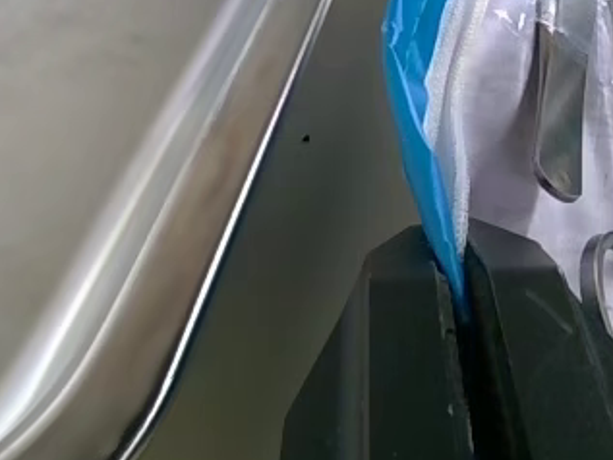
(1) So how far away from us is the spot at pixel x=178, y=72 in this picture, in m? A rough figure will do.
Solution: approx. 0.17 metres
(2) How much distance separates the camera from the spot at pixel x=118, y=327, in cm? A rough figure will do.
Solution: approx. 10 centimetres
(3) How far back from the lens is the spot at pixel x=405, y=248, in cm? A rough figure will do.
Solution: approx. 9 centimetres
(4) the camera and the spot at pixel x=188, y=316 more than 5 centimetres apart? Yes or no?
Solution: yes
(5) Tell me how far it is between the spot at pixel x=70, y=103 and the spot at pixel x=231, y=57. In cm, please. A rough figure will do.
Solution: approx. 4 centimetres
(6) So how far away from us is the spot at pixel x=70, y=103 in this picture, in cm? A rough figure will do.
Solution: approx. 16 centimetres
